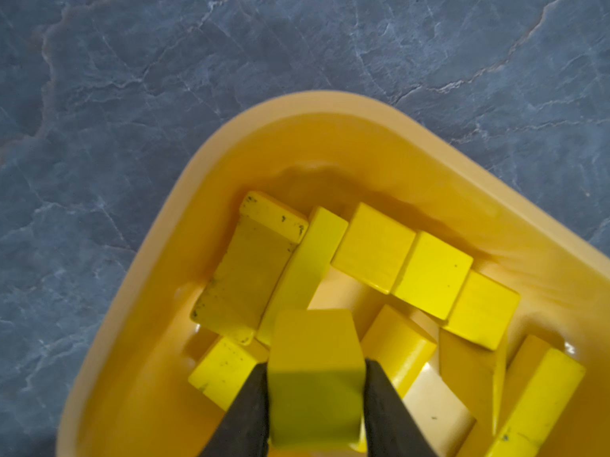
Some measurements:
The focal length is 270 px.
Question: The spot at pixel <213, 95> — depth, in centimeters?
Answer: I'd say 13.8 cm.

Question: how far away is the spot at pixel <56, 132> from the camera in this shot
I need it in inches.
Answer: About 5.3 in from the camera.

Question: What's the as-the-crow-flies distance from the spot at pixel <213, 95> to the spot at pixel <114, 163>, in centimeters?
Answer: It's about 6.0 cm.

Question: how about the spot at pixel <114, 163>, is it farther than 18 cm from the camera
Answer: no

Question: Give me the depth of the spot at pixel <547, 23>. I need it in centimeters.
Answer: I'd estimate 14.4 cm.

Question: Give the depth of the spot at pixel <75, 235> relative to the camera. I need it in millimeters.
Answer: Somewhere near 140 mm.

